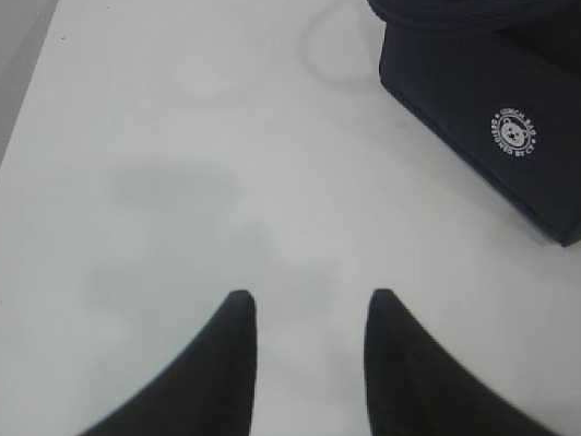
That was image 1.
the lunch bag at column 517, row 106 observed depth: 13 inches.
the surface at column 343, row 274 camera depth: 15 inches.
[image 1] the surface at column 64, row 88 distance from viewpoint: 20 inches.
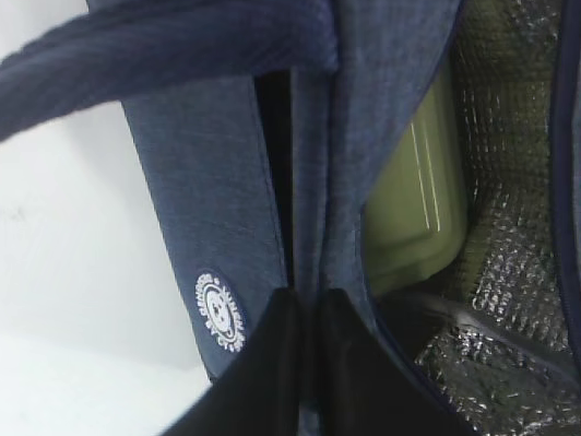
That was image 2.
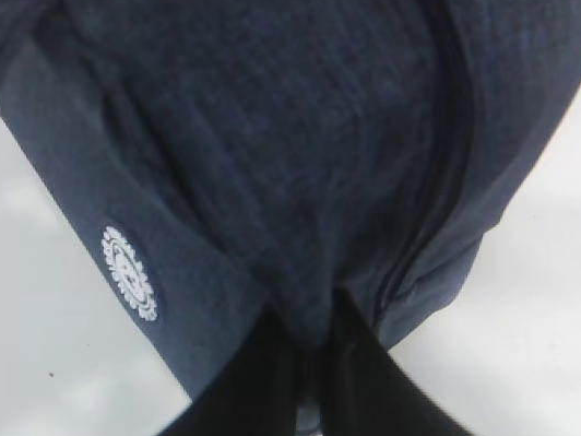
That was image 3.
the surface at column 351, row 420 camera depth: 3 inches.
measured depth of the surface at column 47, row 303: 10 inches.
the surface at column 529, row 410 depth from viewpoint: 10 inches.
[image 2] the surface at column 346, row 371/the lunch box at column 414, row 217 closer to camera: The surface at column 346, row 371.
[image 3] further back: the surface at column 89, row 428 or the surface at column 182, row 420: The surface at column 89, row 428.
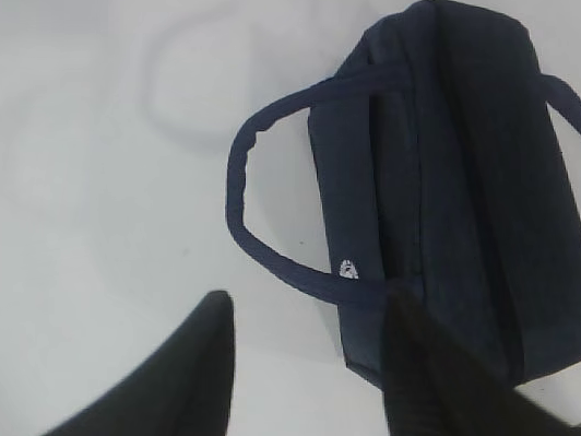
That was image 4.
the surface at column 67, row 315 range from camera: 18 inches.
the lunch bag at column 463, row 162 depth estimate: 11 inches.
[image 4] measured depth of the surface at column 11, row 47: 18 inches.
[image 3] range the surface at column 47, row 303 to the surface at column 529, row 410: 9 inches.
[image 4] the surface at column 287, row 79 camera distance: 19 inches.
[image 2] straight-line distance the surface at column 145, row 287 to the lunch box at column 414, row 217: 6 inches.
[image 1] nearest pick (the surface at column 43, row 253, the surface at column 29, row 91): The surface at column 43, row 253.
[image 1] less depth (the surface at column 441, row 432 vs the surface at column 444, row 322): The surface at column 441, row 432.
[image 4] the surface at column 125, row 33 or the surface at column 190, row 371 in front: The surface at column 190, row 371.
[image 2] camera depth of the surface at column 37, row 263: 10 inches.
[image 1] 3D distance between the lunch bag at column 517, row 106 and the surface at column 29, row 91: 17 inches.
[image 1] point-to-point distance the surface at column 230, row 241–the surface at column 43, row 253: 6 inches.
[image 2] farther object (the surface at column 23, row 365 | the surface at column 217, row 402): The surface at column 23, row 365.
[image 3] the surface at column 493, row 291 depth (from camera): 10 inches.
